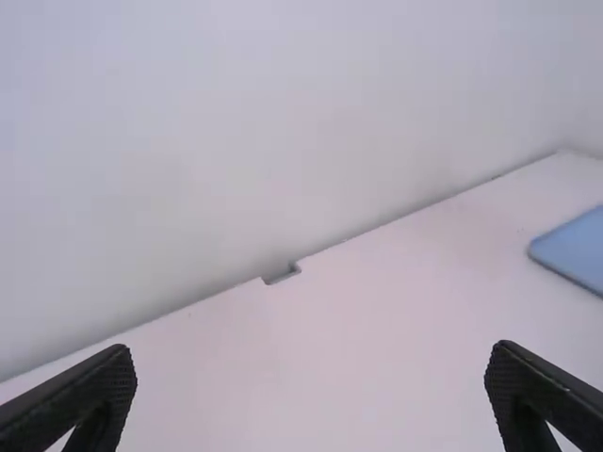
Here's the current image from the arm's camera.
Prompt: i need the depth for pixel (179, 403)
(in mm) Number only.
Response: 437

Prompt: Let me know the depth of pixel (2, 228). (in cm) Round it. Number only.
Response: 43

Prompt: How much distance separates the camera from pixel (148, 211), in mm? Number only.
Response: 504

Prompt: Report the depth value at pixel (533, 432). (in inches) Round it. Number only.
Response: 3

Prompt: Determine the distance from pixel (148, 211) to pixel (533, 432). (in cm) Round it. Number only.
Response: 51

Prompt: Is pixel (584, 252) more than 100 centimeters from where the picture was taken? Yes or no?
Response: no

